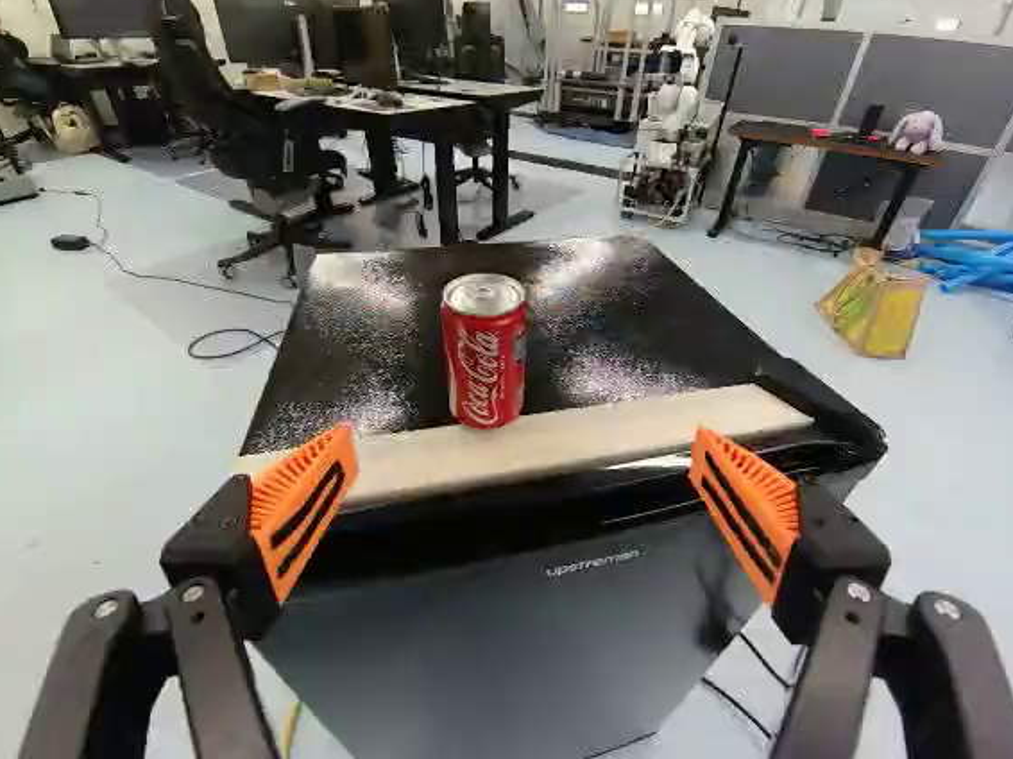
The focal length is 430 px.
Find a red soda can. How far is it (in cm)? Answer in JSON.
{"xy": [485, 355], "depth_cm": 27.8}
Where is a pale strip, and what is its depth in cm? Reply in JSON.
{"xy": [559, 448], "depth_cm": 30.8}
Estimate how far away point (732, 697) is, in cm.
84.9
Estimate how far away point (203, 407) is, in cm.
138.9
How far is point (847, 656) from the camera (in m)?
0.091
